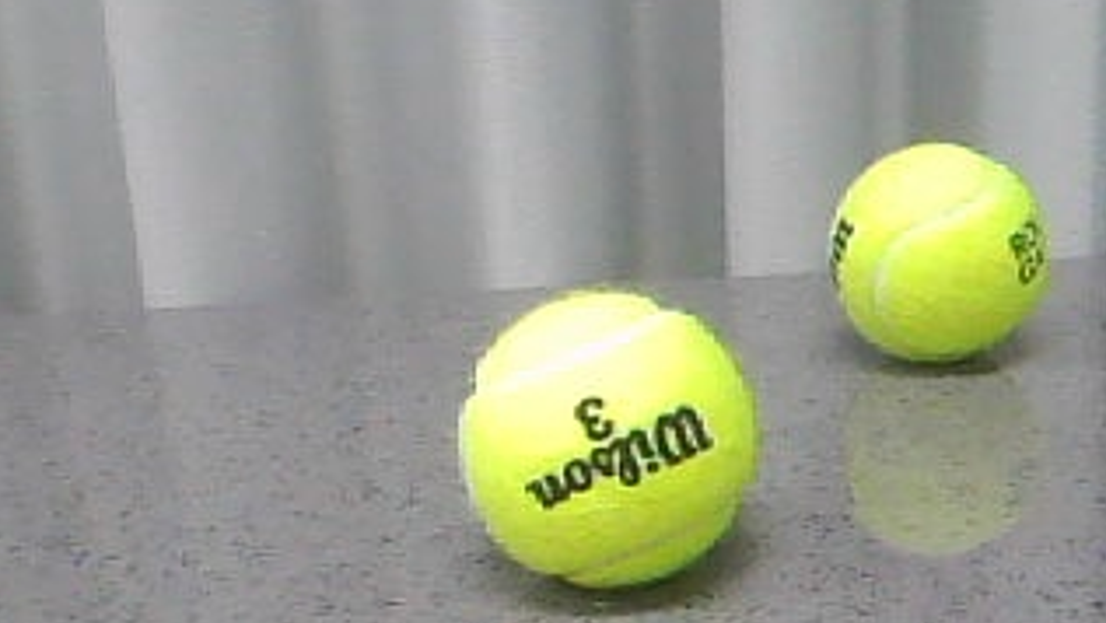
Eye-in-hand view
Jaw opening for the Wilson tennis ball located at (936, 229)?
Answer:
It's about 6.4 cm across.
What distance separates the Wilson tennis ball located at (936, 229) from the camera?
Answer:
I'd say 51.0 cm.
